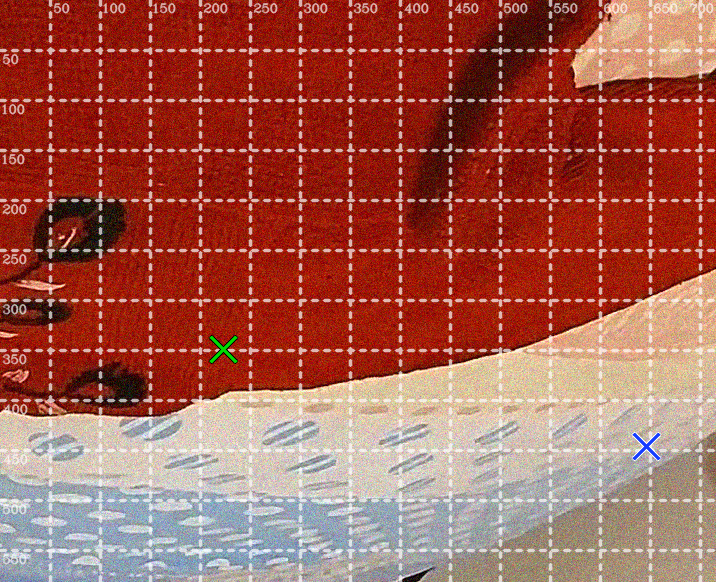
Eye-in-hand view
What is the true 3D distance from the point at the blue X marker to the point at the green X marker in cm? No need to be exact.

60 cm.

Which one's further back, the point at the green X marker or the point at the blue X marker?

The point at the blue X marker.

